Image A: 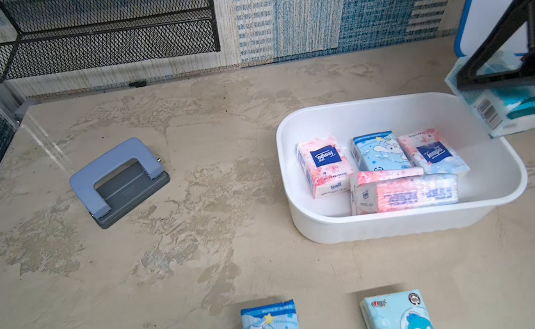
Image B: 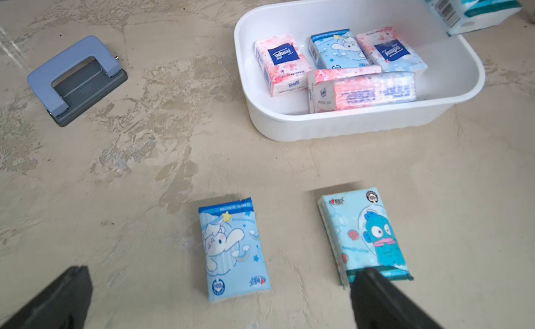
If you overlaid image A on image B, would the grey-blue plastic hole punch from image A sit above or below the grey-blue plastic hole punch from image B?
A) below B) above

A)

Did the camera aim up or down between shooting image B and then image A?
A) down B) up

B)

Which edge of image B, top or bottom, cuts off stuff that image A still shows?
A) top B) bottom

A)

